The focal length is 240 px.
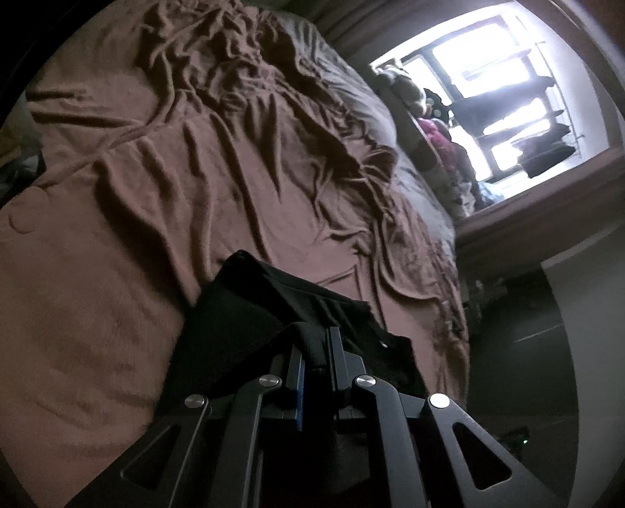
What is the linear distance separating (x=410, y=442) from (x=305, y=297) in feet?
0.846

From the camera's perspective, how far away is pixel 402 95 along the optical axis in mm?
1039

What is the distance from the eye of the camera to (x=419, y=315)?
0.574m

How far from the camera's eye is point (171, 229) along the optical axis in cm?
21.0

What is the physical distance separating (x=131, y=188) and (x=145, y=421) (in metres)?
0.218

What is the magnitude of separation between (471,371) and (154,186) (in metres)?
1.932

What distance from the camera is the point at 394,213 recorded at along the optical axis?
0.582 m

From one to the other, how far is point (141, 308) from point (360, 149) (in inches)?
25.85

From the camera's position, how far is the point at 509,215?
1.156 meters

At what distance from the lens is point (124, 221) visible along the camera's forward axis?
169mm

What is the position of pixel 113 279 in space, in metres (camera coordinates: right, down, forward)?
(-0.168, 0.006, 0.151)

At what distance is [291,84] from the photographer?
0.495 meters

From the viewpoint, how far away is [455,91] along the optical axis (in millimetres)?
1333

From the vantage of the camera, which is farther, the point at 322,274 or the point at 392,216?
the point at 392,216

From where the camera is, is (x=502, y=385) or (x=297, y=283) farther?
(x=502, y=385)

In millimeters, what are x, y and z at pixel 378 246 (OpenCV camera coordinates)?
(136, -54, 496)

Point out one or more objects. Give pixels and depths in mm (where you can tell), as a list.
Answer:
- black garment (249, 312): 224 mm
- bright window (503, 78)
- brown blanket (164, 164): 219 mm

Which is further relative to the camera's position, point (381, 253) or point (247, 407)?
point (381, 253)
